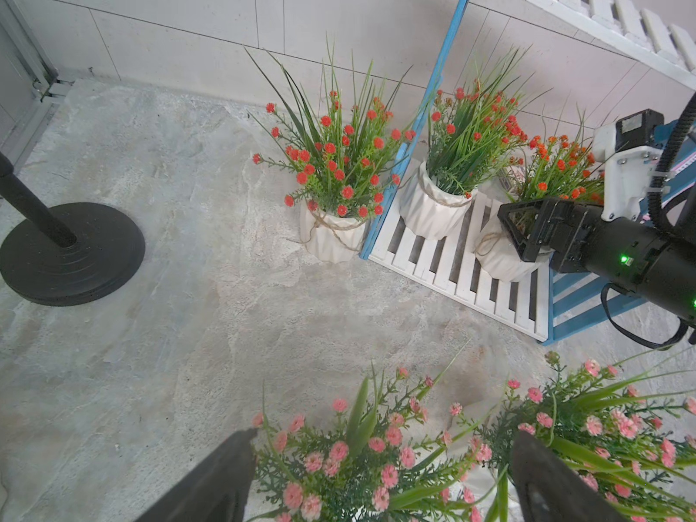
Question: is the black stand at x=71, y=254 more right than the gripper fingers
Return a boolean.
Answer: False

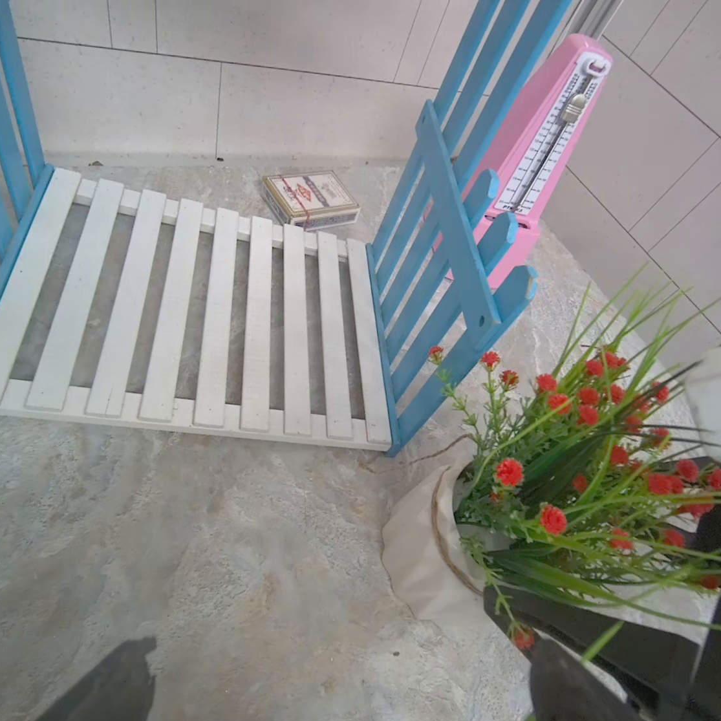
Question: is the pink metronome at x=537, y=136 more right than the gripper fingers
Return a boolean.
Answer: True

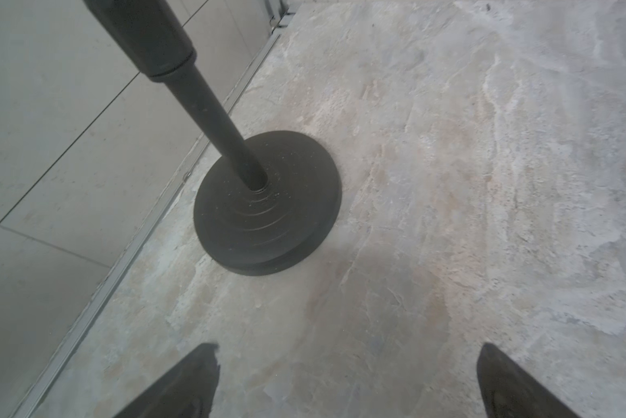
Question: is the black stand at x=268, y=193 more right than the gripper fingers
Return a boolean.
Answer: False

